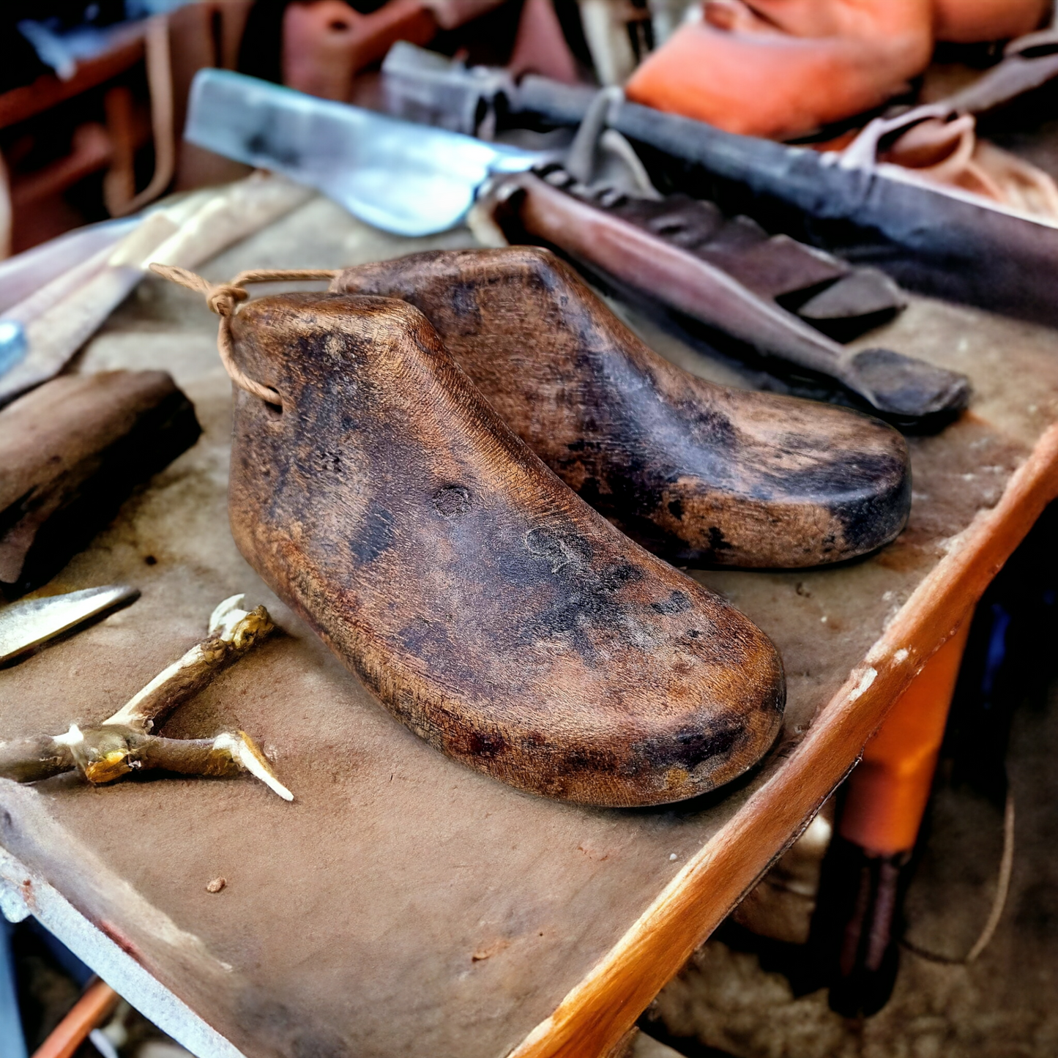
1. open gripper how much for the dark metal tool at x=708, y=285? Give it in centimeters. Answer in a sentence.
Measured across, the dark metal tool at x=708, y=285 comes to 3.9 cm.
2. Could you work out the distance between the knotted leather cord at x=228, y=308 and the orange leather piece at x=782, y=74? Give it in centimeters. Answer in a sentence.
From the knotted leather cord at x=228, y=308 to the orange leather piece at x=782, y=74 it is 37.8 cm.
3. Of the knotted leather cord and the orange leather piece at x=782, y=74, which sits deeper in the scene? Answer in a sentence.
Of the knotted leather cord and the orange leather piece at x=782, y=74, the one farther from the camera is the orange leather piece.
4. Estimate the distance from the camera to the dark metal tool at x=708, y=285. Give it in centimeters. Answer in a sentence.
Looking through the camera, the dark metal tool at x=708, y=285 is about 71.6 cm away.
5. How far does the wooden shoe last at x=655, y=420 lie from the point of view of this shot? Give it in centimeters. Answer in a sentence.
From the viewpoint of this photo, the wooden shoe last at x=655, y=420 is 57.9 cm away.
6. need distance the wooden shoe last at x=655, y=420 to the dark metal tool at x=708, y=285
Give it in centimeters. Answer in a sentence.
From the wooden shoe last at x=655, y=420 to the dark metal tool at x=708, y=285 it is 15.9 cm.
